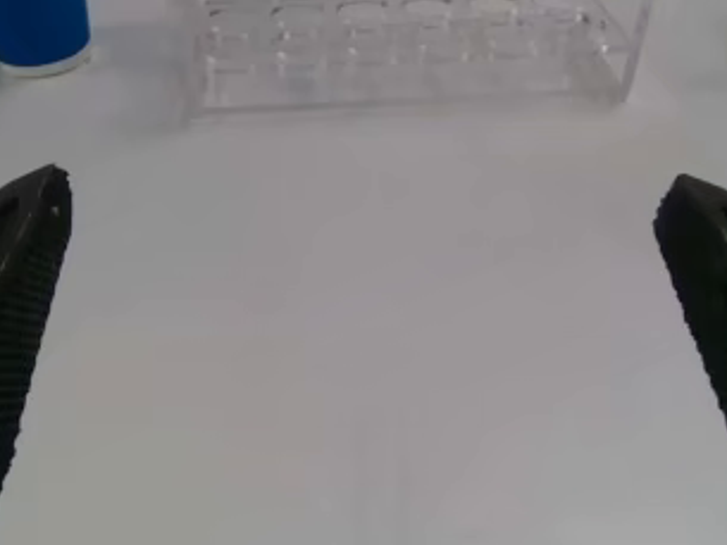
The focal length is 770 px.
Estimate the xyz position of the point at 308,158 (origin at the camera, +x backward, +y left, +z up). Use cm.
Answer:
(-38.0, 2.8, 5.7)

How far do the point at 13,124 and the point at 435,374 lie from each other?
27.3 cm

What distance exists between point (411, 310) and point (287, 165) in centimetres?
11.1

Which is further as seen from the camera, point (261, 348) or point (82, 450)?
point (261, 348)

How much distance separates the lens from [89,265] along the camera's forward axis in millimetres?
323

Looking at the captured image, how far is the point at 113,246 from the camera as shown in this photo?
1.089 ft

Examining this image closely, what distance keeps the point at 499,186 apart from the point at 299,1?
0.132 m

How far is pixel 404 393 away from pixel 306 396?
0.114 feet

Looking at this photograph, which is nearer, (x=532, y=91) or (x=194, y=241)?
(x=194, y=241)

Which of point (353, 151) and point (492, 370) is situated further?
point (353, 151)

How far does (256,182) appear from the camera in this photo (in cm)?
36.5

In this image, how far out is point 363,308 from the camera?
30.8cm

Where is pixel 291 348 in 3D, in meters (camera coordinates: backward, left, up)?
(-0.293, 0.028, -0.028)

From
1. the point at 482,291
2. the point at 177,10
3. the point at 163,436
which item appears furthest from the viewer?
the point at 177,10

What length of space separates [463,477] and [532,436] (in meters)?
0.029

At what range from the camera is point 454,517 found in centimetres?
24.6

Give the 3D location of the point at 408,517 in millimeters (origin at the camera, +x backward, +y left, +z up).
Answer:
(-245, -13, -75)

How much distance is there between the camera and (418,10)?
0.385 meters

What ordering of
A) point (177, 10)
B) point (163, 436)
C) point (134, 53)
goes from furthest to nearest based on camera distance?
1. point (134, 53)
2. point (177, 10)
3. point (163, 436)

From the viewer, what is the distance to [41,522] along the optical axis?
0.240 m

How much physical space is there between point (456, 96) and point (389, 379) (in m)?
0.195

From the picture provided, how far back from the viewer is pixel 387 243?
0.335 meters

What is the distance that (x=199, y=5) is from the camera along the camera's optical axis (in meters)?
0.365
